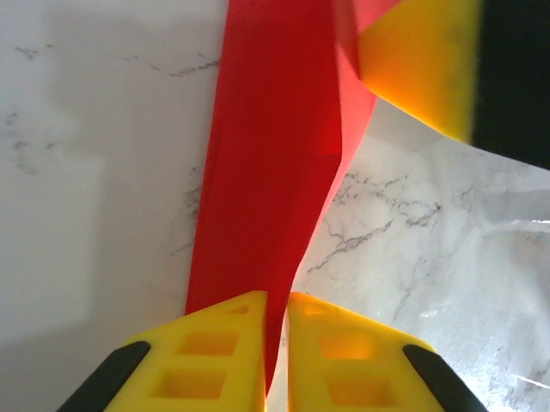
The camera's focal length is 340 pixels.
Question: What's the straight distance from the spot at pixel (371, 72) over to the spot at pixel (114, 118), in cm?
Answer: Approximately 6.5 centimeters

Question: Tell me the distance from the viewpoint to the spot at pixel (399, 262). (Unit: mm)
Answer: Approximately 139 millimeters

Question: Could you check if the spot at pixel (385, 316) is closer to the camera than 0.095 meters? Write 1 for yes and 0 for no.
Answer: 0

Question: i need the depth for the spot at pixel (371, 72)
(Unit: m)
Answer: Approximately 0.087 meters

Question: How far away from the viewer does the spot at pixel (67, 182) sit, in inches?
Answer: Approximately 2.8 inches

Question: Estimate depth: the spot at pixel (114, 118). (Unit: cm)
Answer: Approximately 7.8 centimeters

